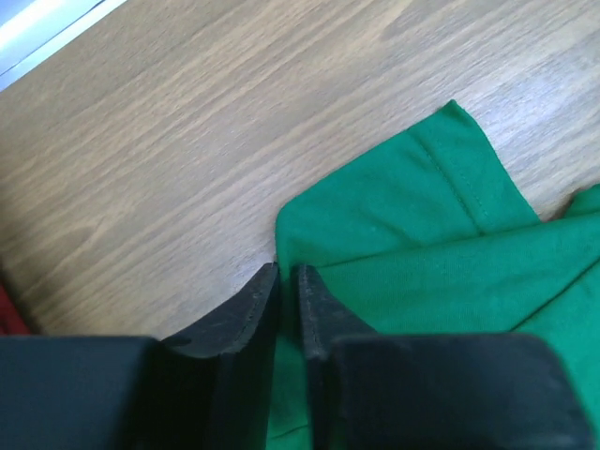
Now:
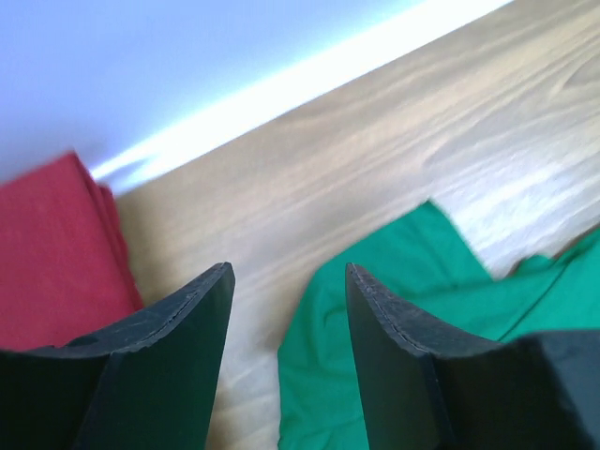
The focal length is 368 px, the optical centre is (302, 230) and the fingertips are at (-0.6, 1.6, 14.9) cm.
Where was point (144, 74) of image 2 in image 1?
out of view
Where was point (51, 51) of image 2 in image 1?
out of view
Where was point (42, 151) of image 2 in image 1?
out of view
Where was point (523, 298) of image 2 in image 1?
[581, 249]
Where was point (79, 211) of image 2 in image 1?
out of view
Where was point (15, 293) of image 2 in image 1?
out of view
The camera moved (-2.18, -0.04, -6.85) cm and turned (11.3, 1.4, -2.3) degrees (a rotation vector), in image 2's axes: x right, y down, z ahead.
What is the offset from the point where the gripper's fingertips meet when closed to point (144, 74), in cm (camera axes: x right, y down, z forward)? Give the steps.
Match in image 1: out of view, so can't triangulate
Estimated depth ≈ 18.0 cm
Right of the camera = (x − centre x) × depth / focal length = (144 − 302) × 18.0 / 368 = -7.7 cm
Down from the camera = (y − centre y) × depth / focal length = (74 − 230) × 18.0 / 368 = -7.6 cm
Offset = (right, down, depth) − fingertips = (-7.7, -7.6, 18.0) − (-0.6, 1.6, 14.9) = (-7.1, -9.2, 3.1) cm
Between the fingers? no
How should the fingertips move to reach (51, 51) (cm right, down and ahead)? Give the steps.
Match in image 1: out of view, so can't triangulate
Estimated depth ≈ 14.5 cm
Right of the camera ≈ -10.1 cm
Down from the camera ≈ -7.2 cm
Offset = (right, down, depth) − fingertips = (-10.1, -7.2, 14.5) − (-0.6, 1.6, 14.9) = (-9.5, -8.8, -0.4) cm
Between the fingers? no
